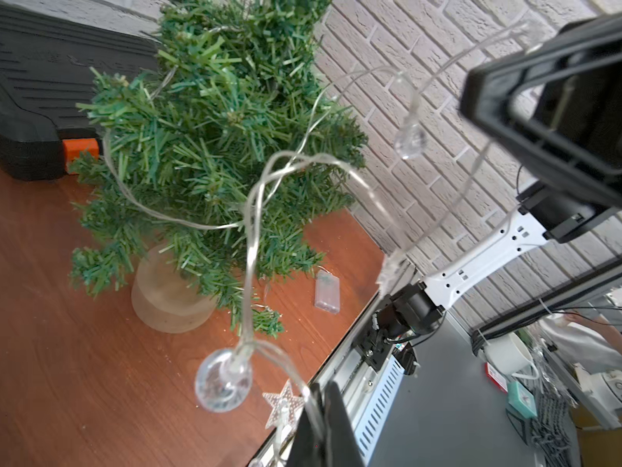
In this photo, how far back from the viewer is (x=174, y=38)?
0.162 meters

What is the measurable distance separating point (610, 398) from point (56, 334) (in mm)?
1557

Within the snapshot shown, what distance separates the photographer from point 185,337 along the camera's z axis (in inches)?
13.69

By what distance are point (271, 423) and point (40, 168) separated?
0.427 m

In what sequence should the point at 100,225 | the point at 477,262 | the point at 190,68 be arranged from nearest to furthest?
the point at 190,68 → the point at 100,225 → the point at 477,262

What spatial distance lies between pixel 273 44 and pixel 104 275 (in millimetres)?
177

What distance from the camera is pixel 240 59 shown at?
16.1 cm

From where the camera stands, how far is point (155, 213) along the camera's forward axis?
19.7 cm

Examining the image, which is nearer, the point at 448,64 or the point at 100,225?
the point at 100,225

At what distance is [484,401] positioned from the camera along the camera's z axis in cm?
60.3

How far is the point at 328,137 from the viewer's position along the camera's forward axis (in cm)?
18.7

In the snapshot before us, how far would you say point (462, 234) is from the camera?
0.695 meters

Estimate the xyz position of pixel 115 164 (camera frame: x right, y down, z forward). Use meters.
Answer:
(-0.125, -0.042, 0.177)

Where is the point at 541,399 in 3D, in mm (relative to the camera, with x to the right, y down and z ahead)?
(634, 425, 672)

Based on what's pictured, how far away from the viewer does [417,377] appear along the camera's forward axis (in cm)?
53.1

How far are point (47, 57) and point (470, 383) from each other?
3.210ft

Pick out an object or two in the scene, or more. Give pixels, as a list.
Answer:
- clear box (327,290)

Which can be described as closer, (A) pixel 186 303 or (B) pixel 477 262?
(A) pixel 186 303
